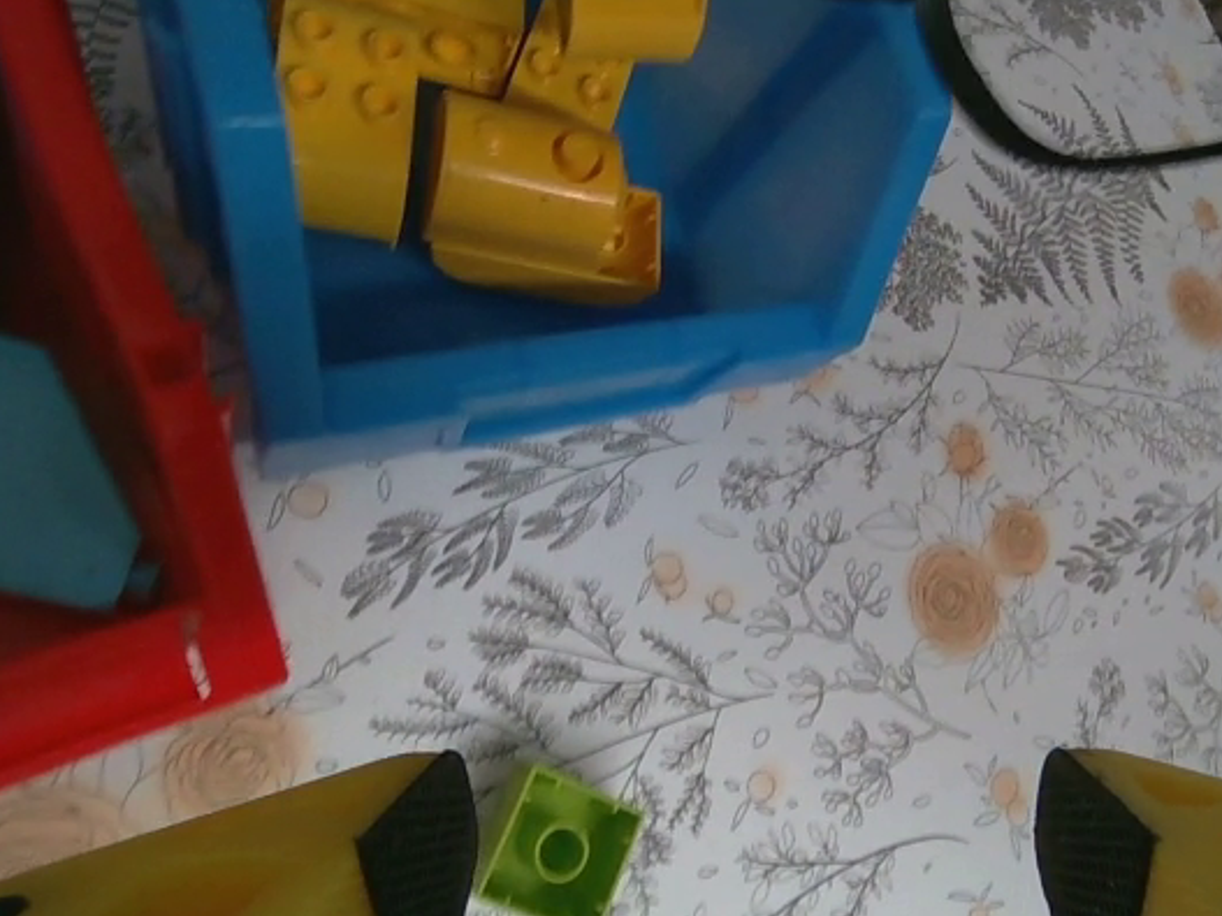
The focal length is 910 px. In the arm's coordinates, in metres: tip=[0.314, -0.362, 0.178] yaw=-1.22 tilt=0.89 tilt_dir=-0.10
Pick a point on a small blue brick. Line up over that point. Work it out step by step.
Small blue brick: pixel (63, 532)
Spot straight below the gripper: (456, 779)
Offset right in the image ≈ -0.086 m
Offset up in the image ≈ 0.046 m
Image right, in the arm's axes = (cos(yaw), sin(yaw)) = (cos(-1.22), sin(-1.22)) = (0.344, -0.939)
Image up, in the arm's axes = (-sin(yaw), cos(yaw)) = (0.939, 0.344)
Move = offset right * image right + offset up * image up = -0.086 * (0.344, -0.939) + 0.046 * (0.939, 0.344) = (0.014, 0.097) m
Target = tip + move = (0.314, -0.362) + (0.014, 0.097) = (0.328, -0.265) m
Length of the move = sqrt(0.014^2 + 0.097^2) = 0.098 m
Lined up before the move (within 0.02 m)? 0.098 >= 0.02, so no
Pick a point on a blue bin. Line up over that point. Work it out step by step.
Blue bin: pixel (789, 142)
Spot straight below the gripper: (456, 779)
Offset right in the image ≈ 0.063 m
Offset up in the image ≈ 0.166 m
Image right, in the arm's axes = (cos(yaw), sin(yaw)) = (cos(-1.22), sin(-1.22)) = (0.344, -0.939)
Image up, in the arm's axes = (-sin(yaw), cos(yaw)) = (0.939, 0.344)
Move = offset right * image right + offset up * image up = 0.063 * (0.344, -0.939) + 0.166 * (0.939, 0.344) = (0.178, -0.002) m
Target = tip + move = (0.314, -0.362) + (0.178, -0.002) = (0.492, -0.364) m
Length of the move = sqrt(0.178^2 + (-0.002)^2) = 0.178 m
Lined up before the move (within 0.02 m)? 0.178 >= 0.02, so no
